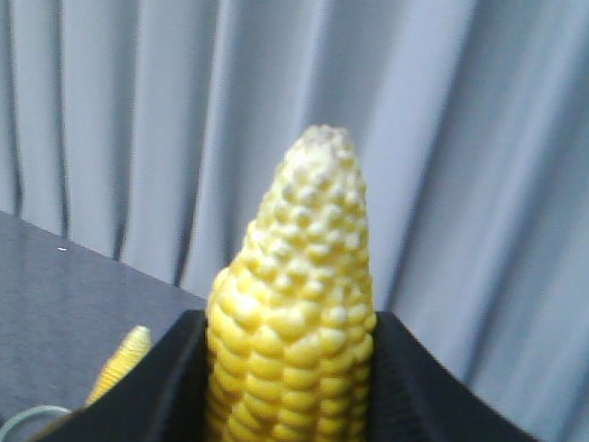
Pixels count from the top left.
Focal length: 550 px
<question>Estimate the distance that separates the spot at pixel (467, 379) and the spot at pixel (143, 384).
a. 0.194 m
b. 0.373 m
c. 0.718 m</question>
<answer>c</answer>
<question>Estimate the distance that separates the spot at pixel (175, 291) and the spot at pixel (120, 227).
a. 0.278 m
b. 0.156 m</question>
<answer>b</answer>
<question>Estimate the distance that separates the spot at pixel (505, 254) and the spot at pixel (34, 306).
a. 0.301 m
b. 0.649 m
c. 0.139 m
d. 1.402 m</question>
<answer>b</answer>
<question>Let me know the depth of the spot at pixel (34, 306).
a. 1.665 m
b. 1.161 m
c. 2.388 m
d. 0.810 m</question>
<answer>d</answer>
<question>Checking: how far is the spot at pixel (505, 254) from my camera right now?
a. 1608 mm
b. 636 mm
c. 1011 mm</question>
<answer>b</answer>
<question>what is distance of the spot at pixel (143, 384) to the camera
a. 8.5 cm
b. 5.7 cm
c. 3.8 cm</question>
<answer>a</answer>
